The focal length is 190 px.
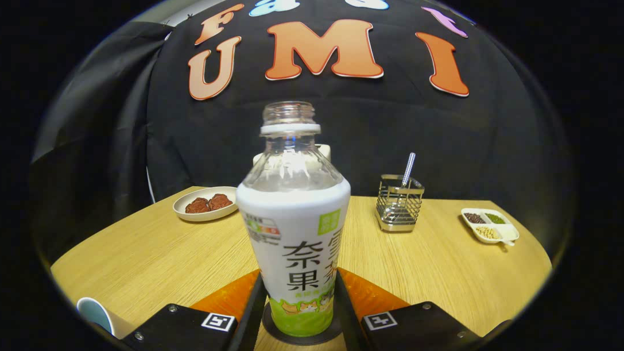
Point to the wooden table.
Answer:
(158, 255)

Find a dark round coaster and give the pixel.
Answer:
(301, 339)

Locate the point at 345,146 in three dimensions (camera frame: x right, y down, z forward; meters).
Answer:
(0.089, -0.091, 0.494)

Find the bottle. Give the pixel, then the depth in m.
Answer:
(295, 233), 0.076 m

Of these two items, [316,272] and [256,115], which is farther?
[256,115]

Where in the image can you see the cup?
[96, 315]

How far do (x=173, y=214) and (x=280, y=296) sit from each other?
1.471 feet

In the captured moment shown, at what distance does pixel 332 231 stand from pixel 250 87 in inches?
23.05

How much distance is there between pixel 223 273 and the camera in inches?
7.90

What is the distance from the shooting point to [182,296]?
15.1 centimetres

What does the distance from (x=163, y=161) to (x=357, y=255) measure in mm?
930

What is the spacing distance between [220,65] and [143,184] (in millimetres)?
762

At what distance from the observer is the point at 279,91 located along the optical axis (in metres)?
0.492

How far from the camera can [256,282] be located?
108 millimetres

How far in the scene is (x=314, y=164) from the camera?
0.086m

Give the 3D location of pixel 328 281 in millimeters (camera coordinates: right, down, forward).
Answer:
(11, 72, 96)

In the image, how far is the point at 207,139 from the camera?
0.612 metres

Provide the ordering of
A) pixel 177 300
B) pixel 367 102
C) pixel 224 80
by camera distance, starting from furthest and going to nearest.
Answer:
pixel 224 80, pixel 367 102, pixel 177 300

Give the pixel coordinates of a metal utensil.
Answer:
[400,209]

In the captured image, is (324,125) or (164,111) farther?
(164,111)

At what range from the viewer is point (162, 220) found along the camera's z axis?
1.144 feet

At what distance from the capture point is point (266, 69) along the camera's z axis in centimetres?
47.9
